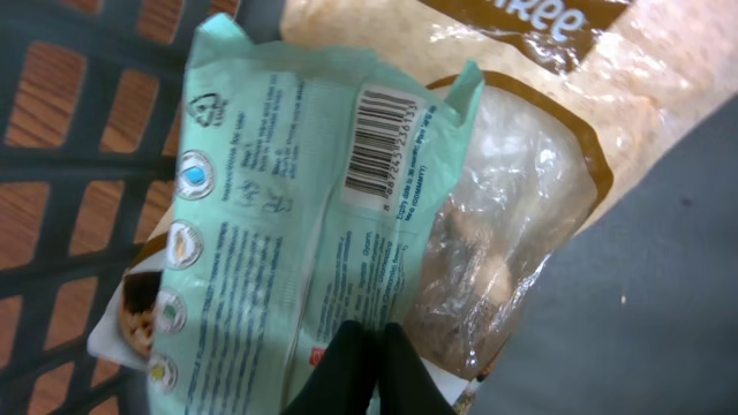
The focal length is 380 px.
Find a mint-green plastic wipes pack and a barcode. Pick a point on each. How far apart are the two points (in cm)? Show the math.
Mint-green plastic wipes pack: pixel (324, 148), depth ≈ 9.1 cm
Barcode: pixel (388, 108), depth ≈ 8.7 cm
Difference across the image ≈ 1.7 cm
Depth difference = 9.1 - 8.7 = 0.4 cm
Straight-line distance = √(difference across the image² + depth difference²) = √(1.7² + 0.4²) = 1.7 cm
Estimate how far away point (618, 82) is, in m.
0.114
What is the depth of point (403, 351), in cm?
7.6
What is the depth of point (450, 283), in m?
0.115
